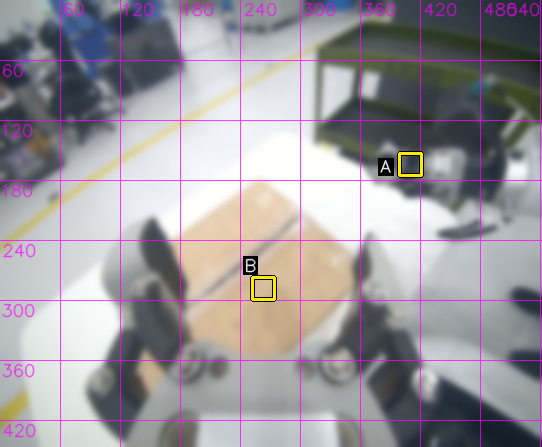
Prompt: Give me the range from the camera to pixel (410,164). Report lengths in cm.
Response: 29.7 centimeters

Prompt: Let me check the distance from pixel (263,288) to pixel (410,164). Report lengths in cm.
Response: 28.5 centimeters

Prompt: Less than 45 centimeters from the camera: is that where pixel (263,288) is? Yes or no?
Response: yes

